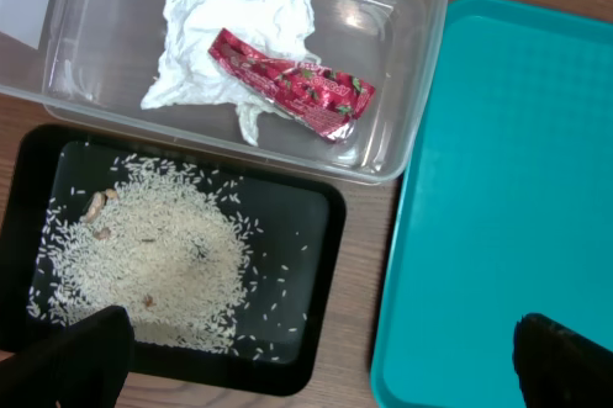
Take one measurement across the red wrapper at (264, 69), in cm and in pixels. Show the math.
True size ≈ 13.2 cm
Opposite edges: (213, 44), (359, 116)
Size in the image = √((359 − 213)² + (116 − 44)²) = 163 px
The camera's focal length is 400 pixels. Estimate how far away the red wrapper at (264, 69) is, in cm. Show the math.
Distance from the camera = focal length × true size ÷ size in the image = 400 × 13.2 ÷ 163 = 32.4 cm
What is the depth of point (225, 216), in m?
0.368
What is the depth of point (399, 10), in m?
0.379
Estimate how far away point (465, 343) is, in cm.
39.2
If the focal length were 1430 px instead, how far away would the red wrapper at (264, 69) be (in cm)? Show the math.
Distance from the camera = focal length × true size ÷ size in the image = 1430 × 13.2 ÷ 163 = 115.8 cm
